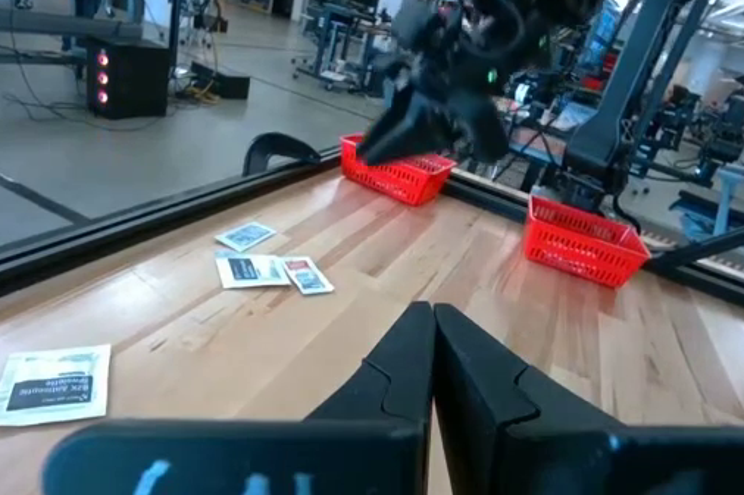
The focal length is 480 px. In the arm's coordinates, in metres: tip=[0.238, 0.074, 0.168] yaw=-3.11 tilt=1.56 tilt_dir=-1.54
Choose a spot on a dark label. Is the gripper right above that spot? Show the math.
Dark label: pixel (36, 394)
Going straight down, the gripper lands: below the image
Gap right in the image ≈ -0.169 m
Gap up in the image ≈ 0.110 m
Image right, in the arm's axes = (cos(yaw), sin(yaw)) = (cos(-3.11), sin(-3.11)) = (-1.000, -0.032)
Image up, in the arm's axes = (-sin(yaw), cos(yaw)) = (0.032, -1.000)
Move = gap right × image right + gap up × image up = -0.169 × (-1.000, -0.032) + 0.110 × (0.032, -1.000) = (0.173, -0.105) m
Goal = tip + move = (0.238, 0.074) + (0.173, -0.105) = (0.411, -0.031) m
Distance to move = √(0.173² + (-0.105)²) = 0.202 m
Lined up (within 0.02 m)? 0.202 ≥ 0.02, so no
